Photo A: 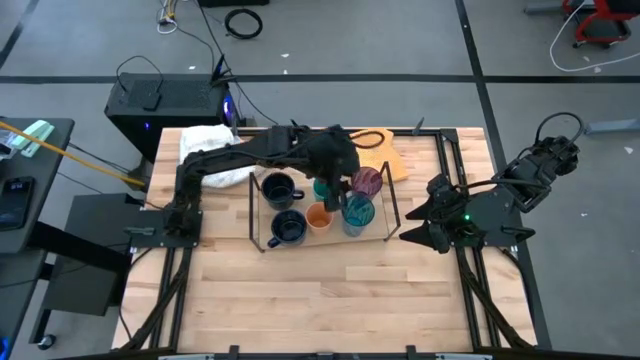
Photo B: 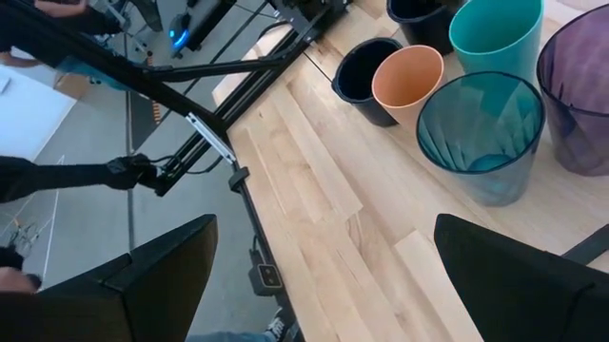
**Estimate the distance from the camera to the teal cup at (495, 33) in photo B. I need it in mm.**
About 339 mm from the camera.

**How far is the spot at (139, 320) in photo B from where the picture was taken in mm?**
About 64 mm from the camera.

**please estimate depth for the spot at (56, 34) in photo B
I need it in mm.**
Maybe 528 mm.

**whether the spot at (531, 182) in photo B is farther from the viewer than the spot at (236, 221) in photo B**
No

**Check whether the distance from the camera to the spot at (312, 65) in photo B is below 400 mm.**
No

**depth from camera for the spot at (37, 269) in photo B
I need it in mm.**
Roughly 3786 mm.

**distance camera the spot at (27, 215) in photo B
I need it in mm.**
It's about 4900 mm away.

